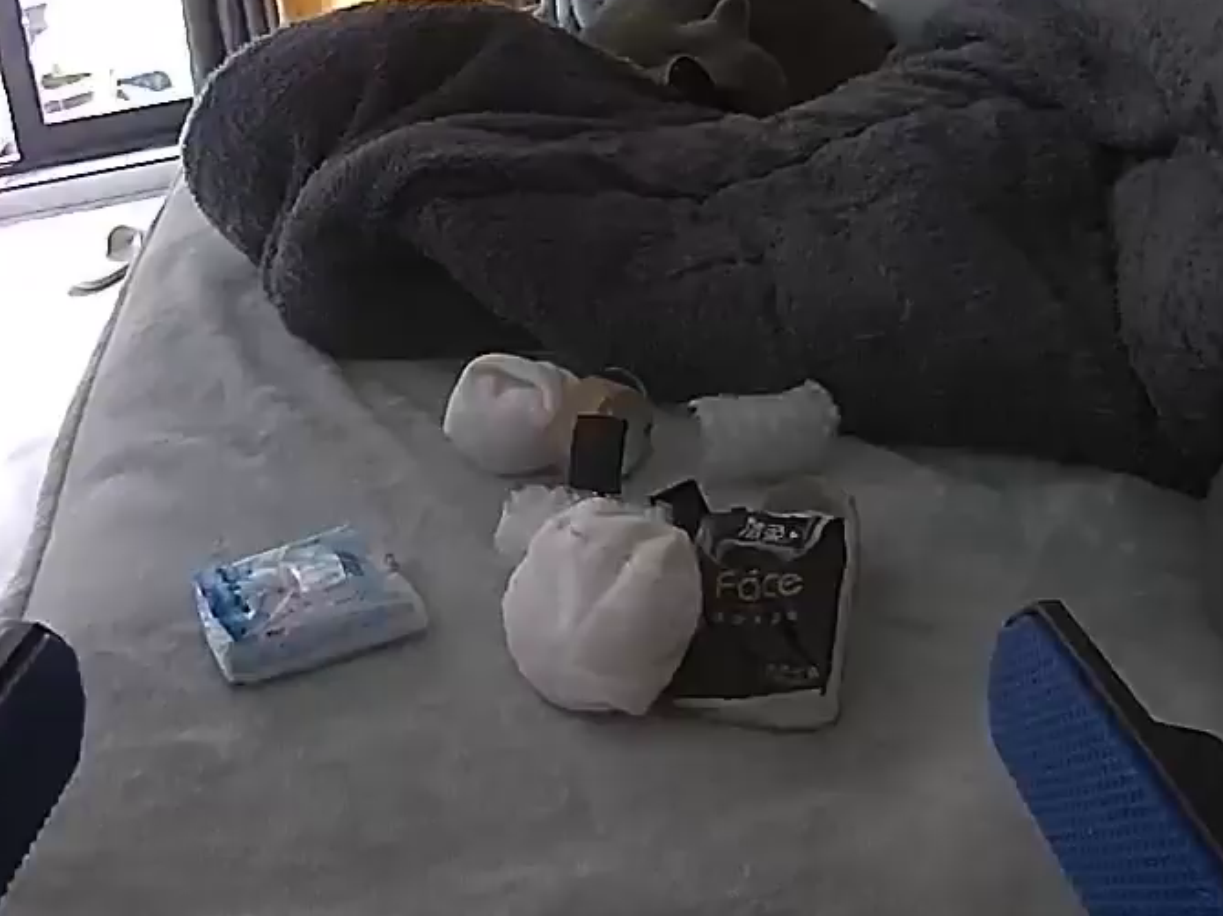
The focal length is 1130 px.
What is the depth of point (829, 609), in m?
0.34
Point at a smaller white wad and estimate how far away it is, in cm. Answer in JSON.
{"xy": [507, 412], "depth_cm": 48.0}
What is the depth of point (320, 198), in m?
0.57
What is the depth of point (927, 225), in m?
0.50
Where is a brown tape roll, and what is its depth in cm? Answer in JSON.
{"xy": [602, 397], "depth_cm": 46.8}
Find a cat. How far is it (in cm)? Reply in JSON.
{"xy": [746, 15], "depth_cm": 77.3}
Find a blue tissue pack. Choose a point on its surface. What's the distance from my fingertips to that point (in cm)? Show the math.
Where the fingertips would meet: at (540, 606), depth ≈ 12.9 cm
Blue tissue pack: at (309, 596), depth ≈ 37.5 cm
Forward = object depth - fingertip depth = 37.5 - 12.9 = 24.6 cm
Right of the fingertips ≈ -7.7 cm
Down from the fingertips ≈ 6.8 cm
Straight-line distance = √(forward² + right² + down²) = √(24.6² + (-7.7)² + 6.8²) = 26.7 cm
